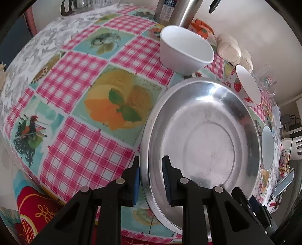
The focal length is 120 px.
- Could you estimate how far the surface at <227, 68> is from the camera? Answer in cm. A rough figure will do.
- 26 cm.
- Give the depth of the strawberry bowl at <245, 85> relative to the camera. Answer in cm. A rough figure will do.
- 22 cm.
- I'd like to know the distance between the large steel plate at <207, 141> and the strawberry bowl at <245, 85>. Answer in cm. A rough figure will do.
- 24 cm.
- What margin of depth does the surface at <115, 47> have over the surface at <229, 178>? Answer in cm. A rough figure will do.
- 5 cm.
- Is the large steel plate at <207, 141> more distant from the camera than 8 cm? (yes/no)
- Yes.
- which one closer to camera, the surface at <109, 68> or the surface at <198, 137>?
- The surface at <198, 137>.
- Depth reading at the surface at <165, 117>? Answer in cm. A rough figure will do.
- 14 cm.
